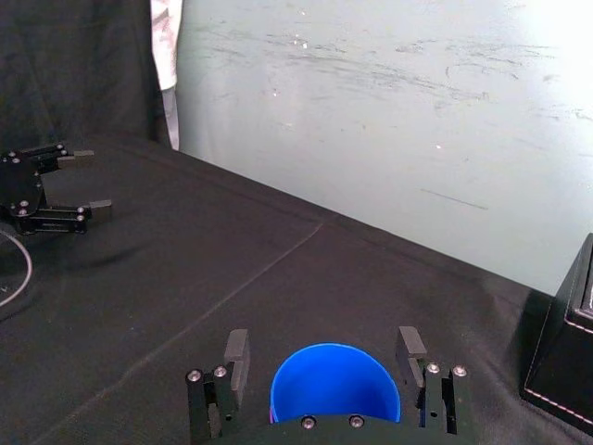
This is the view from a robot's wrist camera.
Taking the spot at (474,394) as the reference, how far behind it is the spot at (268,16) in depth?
19.5 inches.
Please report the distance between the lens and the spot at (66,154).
14.6 inches.
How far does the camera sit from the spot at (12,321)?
13.0 inches.
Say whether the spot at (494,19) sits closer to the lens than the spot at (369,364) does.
No.
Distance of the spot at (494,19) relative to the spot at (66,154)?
23.5 inches.
